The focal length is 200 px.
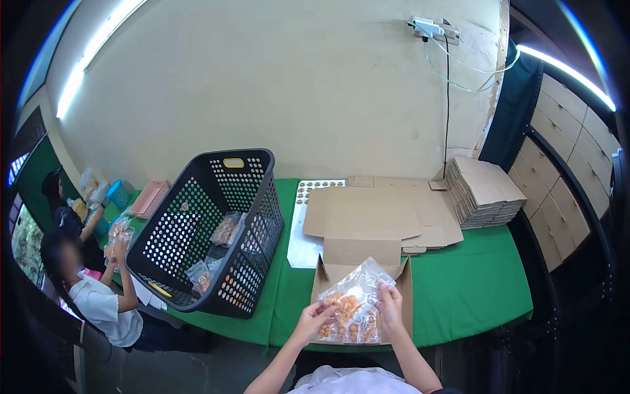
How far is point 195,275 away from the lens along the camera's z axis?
69.6cm

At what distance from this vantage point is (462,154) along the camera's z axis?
2.750ft

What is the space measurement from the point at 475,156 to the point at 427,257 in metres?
0.653

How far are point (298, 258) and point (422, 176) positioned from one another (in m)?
0.764

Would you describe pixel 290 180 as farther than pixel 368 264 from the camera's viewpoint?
Yes

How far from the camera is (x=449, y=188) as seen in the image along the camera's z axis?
0.921 m

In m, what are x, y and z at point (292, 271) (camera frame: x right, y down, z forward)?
(-0.101, 0.278, 0.748)

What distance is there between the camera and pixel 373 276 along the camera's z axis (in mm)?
461

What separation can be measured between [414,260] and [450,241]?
19.9 centimetres

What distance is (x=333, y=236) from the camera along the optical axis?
2.547 ft

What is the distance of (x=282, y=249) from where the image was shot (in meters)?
0.790

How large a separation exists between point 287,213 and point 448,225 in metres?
0.748

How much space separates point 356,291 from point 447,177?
859 millimetres

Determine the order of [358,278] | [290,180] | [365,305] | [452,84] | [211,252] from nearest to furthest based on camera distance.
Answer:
1. [365,305]
2. [358,278]
3. [452,84]
4. [211,252]
5. [290,180]

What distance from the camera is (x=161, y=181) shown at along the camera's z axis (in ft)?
3.947

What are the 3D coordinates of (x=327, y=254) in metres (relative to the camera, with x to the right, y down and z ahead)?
(0.036, 0.210, 0.758)

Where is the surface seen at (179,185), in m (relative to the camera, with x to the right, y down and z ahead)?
(-0.571, -0.060, 0.683)

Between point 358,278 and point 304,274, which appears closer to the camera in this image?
point 358,278

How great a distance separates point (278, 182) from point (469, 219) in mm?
963

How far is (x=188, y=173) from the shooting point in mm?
719

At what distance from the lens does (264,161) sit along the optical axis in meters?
0.689

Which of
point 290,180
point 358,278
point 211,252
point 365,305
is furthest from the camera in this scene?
point 290,180

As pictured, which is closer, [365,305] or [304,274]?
[365,305]
